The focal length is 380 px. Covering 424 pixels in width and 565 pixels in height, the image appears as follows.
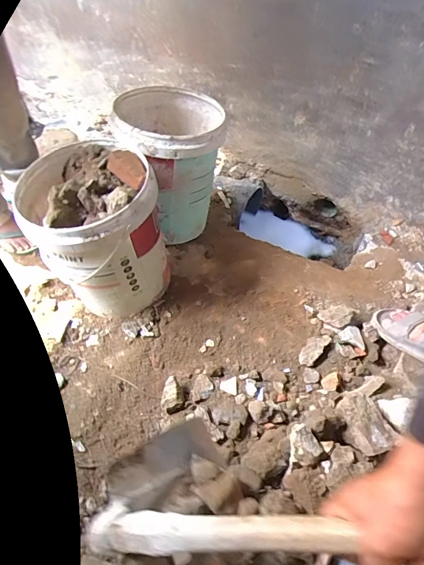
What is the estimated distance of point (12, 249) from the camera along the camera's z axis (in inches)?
46.55

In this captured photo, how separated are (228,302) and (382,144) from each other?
624mm

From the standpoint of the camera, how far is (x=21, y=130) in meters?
1.107

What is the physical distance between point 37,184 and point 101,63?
0.746m

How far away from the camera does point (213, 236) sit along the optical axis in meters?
1.229

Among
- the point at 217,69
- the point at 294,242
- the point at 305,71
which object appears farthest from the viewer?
the point at 294,242

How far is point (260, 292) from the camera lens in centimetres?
107.4

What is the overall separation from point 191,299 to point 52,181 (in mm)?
460

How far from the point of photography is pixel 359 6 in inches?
34.28

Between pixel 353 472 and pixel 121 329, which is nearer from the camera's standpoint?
pixel 353 472

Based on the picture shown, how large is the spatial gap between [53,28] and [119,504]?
152.0cm

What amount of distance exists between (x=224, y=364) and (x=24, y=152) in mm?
905

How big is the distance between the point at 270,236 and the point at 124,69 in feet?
2.566

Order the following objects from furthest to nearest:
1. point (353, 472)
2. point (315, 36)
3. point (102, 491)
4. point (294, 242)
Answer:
point (294, 242) > point (315, 36) > point (102, 491) > point (353, 472)

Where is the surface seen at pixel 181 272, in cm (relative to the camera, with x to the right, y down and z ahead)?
(-8.8, -2.9, 108.9)

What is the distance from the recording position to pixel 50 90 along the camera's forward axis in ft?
5.492

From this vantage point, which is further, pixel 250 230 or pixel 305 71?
pixel 250 230

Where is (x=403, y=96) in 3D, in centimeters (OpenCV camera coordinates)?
(48.8, -47.3, 97.6)

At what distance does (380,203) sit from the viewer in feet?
3.982

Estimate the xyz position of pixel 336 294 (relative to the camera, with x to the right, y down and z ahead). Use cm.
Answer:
(35.0, 3.4, 107.1)

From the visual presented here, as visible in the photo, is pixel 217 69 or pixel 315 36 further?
pixel 217 69

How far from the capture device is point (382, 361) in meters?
0.950

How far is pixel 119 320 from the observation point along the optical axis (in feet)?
3.328
